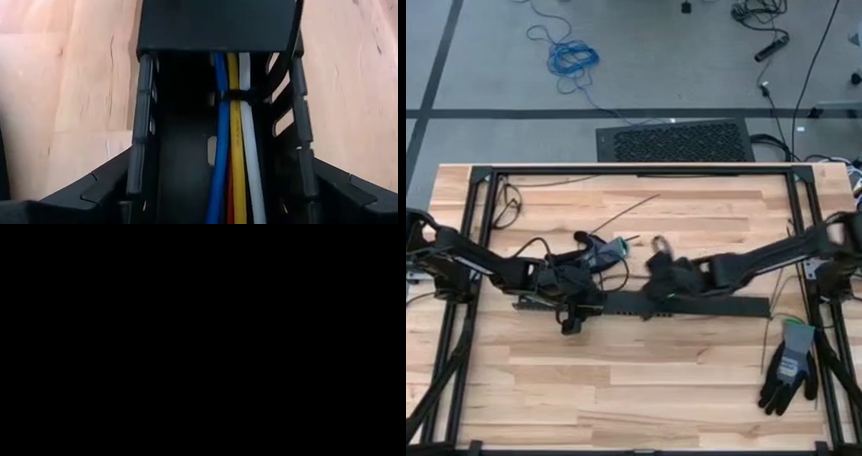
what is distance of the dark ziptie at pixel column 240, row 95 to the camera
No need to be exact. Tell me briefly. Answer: Maybe 10 cm.
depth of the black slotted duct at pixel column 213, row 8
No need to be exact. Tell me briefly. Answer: It's about 9 cm away.
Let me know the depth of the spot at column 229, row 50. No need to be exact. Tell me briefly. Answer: I'd say 9 cm.
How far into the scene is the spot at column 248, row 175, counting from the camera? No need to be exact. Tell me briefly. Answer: 10 cm, roughly.
